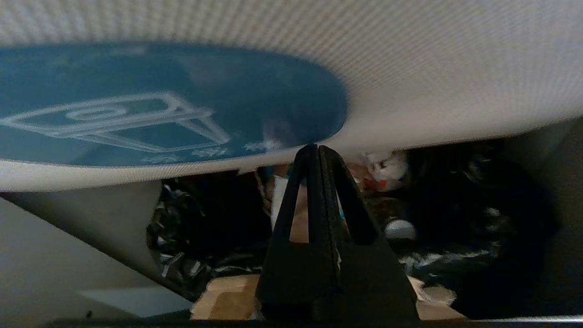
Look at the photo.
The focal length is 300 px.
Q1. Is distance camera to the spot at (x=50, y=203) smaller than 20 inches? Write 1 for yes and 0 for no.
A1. 1

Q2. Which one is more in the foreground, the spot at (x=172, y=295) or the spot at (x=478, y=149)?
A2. The spot at (x=478, y=149).

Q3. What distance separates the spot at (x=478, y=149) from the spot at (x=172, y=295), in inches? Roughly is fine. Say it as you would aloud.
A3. Seventeen inches.

